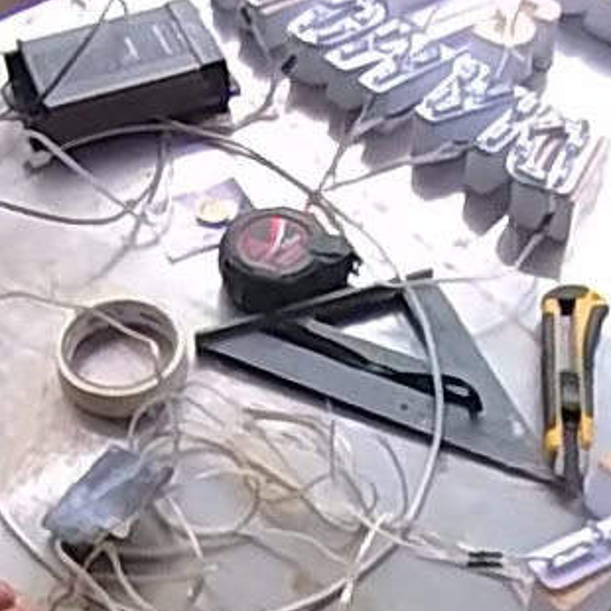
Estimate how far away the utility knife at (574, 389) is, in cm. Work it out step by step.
Opposite edges: (578, 284), (564, 491)
Actual span parallel to the image plane ~ 13.2 cm
Apparent span = sqrt((578 - 564)**2 + (491 - 284)**2) = 207 px
Focal length ~ 1140 px
Depth = focal length * actual span / apparent span = 1140 * 13.2 / 207 = 72.7 cm
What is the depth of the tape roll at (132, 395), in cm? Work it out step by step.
Opposite edges: (56, 358), (189, 358)
Actual span parallel to the image plane ~ 9.0 cm
Apparent span = 189 - 56 = 133 px
Depth = focal length * actual span / apparent span = 1140 * 9.0 / 133 = 77.1 cm
